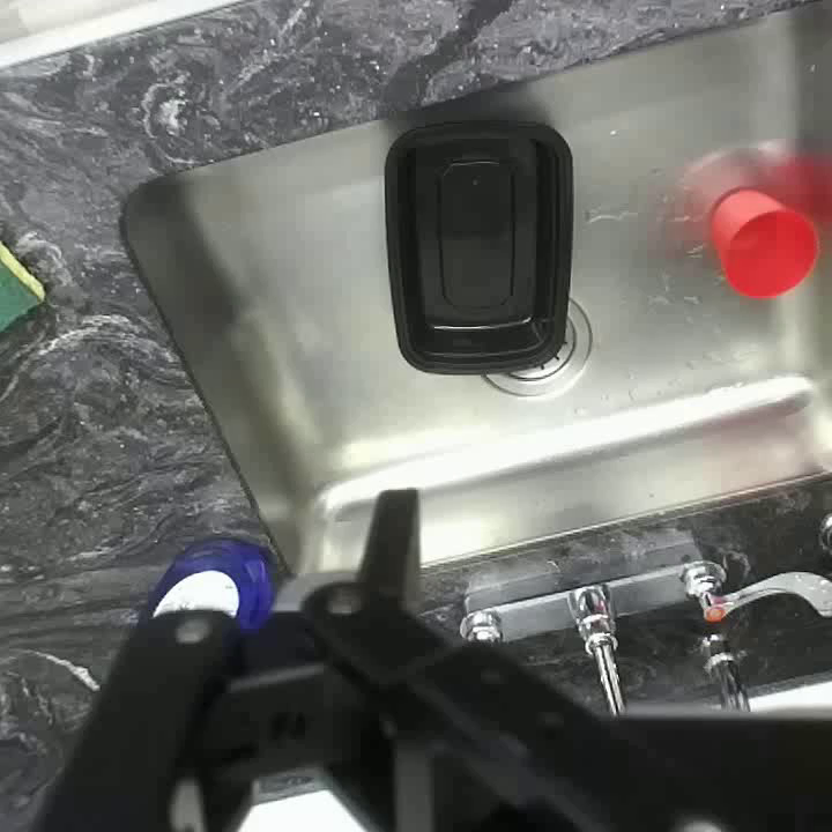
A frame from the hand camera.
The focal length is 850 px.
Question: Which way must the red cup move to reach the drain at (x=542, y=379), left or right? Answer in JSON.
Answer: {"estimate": "left"}

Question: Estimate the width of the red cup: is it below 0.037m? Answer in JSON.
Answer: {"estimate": false}

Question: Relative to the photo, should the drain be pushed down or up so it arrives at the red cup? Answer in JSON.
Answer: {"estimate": "up"}

